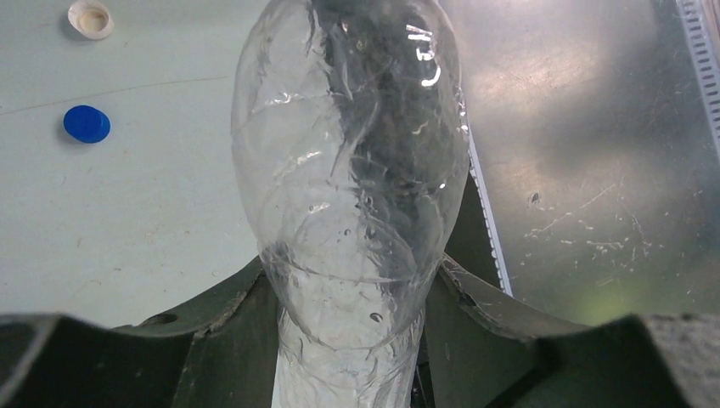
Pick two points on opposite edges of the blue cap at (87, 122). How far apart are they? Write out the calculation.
True span ≈ 3.0 cm
Edges: (78, 140), (95, 108)
Apparent span = √((95 − 78)² + (140 − 108)²) = 36 px
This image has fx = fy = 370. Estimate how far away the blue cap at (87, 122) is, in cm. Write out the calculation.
Depth = focal length × true span ÷ apparent span = 370 × 3.0 ÷ 36 = 30.8 cm
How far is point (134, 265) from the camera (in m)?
0.310
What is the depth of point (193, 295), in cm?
31.9
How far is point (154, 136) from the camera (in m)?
0.321
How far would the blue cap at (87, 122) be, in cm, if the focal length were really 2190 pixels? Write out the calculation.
Depth = focal length × true span ÷ apparent span = 2190 × 3.0 ÷ 36 = 182.5 cm
